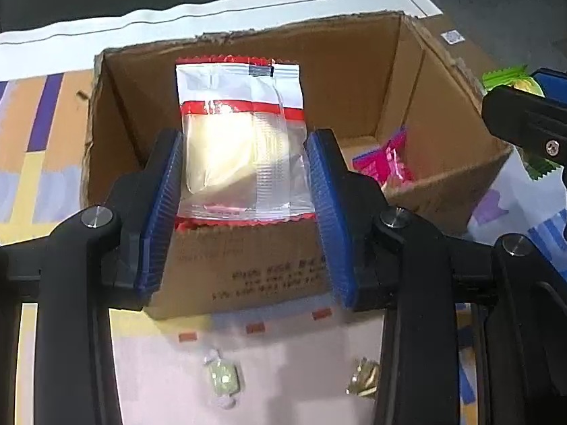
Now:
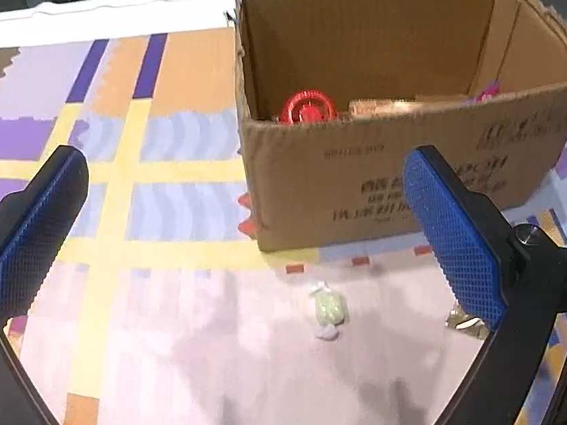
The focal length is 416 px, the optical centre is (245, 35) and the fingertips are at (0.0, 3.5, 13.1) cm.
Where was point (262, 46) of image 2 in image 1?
[133, 104]
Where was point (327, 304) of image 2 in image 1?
[221, 375]
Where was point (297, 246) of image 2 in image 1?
[189, 313]
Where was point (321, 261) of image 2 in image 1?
[214, 329]
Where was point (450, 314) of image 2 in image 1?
[351, 381]
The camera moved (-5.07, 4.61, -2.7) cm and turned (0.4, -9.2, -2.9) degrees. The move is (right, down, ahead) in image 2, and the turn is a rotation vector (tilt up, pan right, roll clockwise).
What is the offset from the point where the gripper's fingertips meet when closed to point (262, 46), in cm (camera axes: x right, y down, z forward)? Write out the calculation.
In image 1: (133, 104)
Lens distortion: small
Corrected for the turn = (133, 104) rotated by (-0.4, 9.2, 2.9) degrees = (199, 101)
Parallax in x = 199 - 262 = -63 px
Pixels from centre = 199 - 245 = -46 px
Depth = (focal length × move right - pixels from centre × move ahead) / parallax = (416 × (-5.07) - (-46) × (-2.7)) / (-63) = (-2109.12 - 124.2) / (-63) = -2233.32 / (-63) = 35.4 cm
Right of the camera = (x - centre x) × depth / focal length = (262 - 245) × 35.4 / 416 = 1.4 cm
Down from the camera = (y - centre y) × depth / focal length = (46 - 35) × 35.4 / 416 = 0.9 cm
From the fingertips = (right, down, depth) - fingertips = (1.4, 0.9, 35.4) - (0.0, 3.5, 13.1) = (1.4, -2.6, 22.3) cm
Is that point where the fingertips would close? no
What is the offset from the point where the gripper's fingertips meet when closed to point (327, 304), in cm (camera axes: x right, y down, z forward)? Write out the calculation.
In image 1: (221, 375)
Lens distortion: too large to triangulate
Depth by eye ≈ 23.4 cm
Right of the camera ≈ 5.6 cm
Down from the camera ≈ 18.2 cm
From the fingertips = (right, down, depth) - fingertips = (5.6, 18.2, 23.4) - (0.0, 3.5, 13.1) = (5.6, 14.7, 10.3) cm
Is that point where the fingertips would close? no
